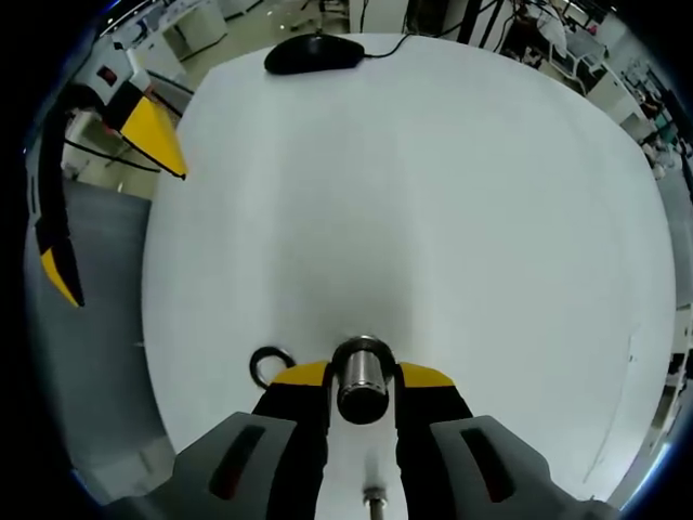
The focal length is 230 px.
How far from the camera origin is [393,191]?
6.03 inches

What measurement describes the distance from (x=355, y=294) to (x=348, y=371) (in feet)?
0.184

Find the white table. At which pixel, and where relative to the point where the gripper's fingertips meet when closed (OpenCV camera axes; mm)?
(433, 195), offset (52, -111, 26)

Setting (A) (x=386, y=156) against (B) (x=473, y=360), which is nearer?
(B) (x=473, y=360)

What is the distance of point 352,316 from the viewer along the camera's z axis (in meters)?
0.141

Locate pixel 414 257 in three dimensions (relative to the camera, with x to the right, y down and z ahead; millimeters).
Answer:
(38, -5, 146)

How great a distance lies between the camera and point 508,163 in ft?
0.510

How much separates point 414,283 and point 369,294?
0.029 meters

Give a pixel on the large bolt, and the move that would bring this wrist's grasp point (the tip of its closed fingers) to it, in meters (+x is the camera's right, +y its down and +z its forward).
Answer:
(361, 381), offset (-0.002, -0.019, -0.049)

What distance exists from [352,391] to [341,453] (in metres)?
0.106

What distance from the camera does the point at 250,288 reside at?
5.76 inches

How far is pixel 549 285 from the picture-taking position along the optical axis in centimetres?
13.8

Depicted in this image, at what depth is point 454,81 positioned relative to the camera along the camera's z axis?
6.82 inches

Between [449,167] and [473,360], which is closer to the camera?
[473,360]

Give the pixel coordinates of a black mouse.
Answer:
[314, 51]

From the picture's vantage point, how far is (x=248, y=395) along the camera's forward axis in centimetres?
13.4

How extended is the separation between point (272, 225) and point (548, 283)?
22.1 cm

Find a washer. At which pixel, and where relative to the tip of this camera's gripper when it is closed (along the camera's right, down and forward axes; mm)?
(266, 364), offset (-64, 6, 12)

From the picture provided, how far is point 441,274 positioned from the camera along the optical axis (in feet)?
0.470

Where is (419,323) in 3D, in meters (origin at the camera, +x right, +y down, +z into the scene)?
(0.041, 0.037, 0.139)
